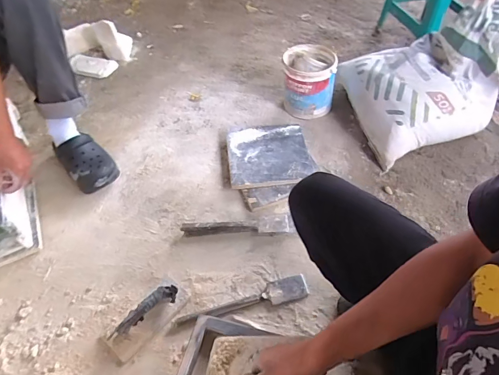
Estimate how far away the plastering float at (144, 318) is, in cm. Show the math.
Edges: (112, 356), (185, 290)
Real size ~ 21.6 cm
Size in the image = sqrt((185 - 112)**2 + (356 - 290)**2) = 98 px
Focal length ~ 340 px
Depth = focal length * real size / size in the image = 340 * 21.6 / 98 = 74.9 cm
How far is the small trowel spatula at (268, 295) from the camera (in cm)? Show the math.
Edges: (175, 320), (308, 293)
Real size ~ 31.7 cm
Size in the image = sqrt((308 - 175)**2 + (320 - 293)**2) = 136 px
Depth = focal length * real size / size in the image = 340 * 31.7 / 136 = 79.2 cm
